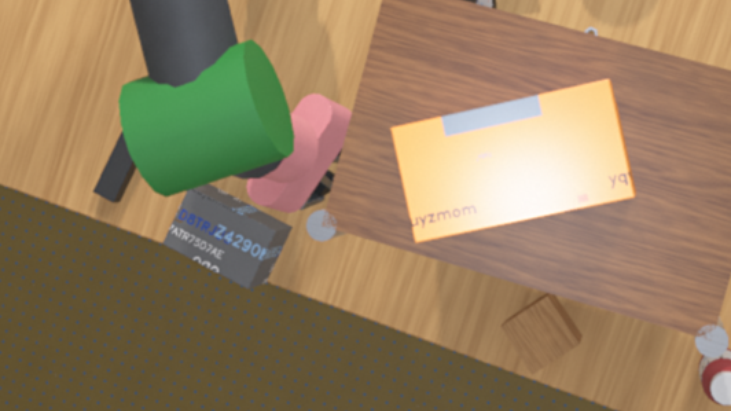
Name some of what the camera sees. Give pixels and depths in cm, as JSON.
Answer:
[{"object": "block", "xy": [116, 172], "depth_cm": 145.4}, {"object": "cube", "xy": [542, 331], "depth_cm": 132.2}, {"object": "box", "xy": [227, 235], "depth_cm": 138.0}]

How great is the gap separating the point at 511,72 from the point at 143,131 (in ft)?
0.996

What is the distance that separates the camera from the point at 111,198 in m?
1.457

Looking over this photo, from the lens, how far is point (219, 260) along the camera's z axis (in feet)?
4.540

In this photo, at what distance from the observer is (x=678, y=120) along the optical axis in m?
0.793

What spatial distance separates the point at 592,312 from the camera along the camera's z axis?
1.369 metres

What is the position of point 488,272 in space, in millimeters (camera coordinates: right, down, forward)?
(78, 43, 824)

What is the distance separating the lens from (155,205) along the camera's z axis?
146.8 centimetres

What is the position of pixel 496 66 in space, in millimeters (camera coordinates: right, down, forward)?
(83, -88, 816)

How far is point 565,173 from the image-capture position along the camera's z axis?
737 millimetres

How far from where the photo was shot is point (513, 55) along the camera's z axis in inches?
32.03

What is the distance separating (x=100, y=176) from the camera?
145.8 centimetres
